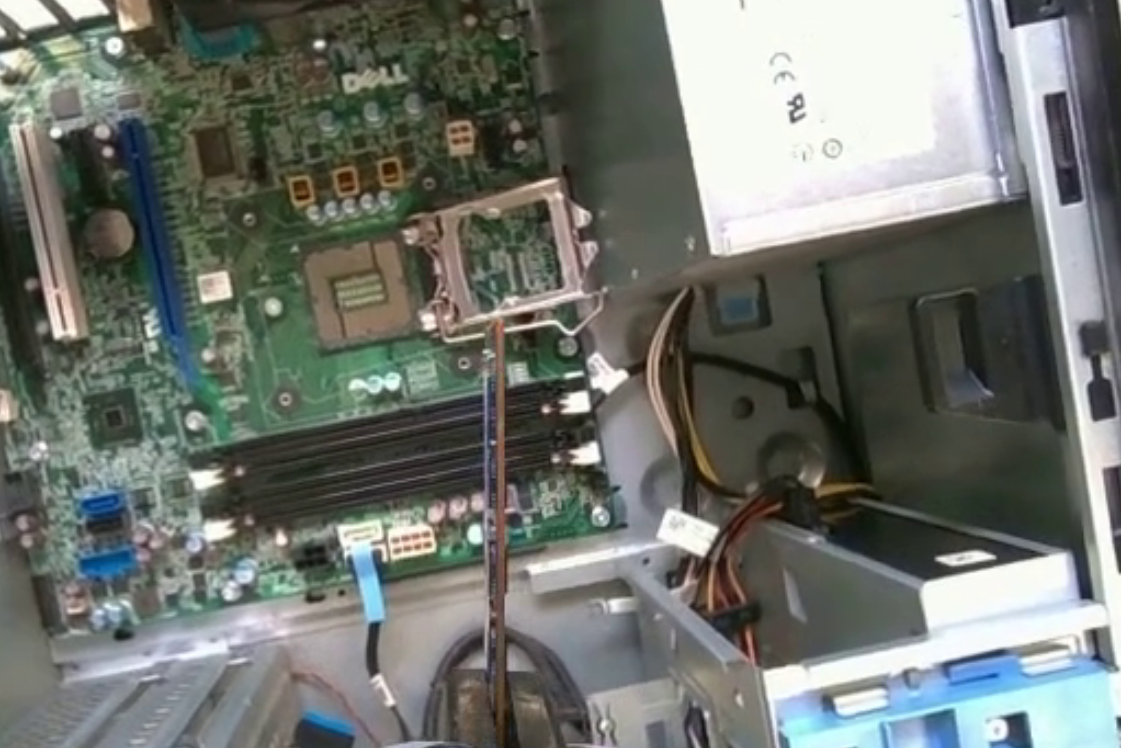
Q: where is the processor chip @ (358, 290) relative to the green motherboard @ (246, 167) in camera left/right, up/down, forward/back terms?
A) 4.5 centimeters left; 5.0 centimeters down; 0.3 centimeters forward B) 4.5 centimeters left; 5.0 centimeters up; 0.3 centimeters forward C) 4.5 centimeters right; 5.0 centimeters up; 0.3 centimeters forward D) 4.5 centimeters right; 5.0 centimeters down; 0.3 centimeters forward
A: D
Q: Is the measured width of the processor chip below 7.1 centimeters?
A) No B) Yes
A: B
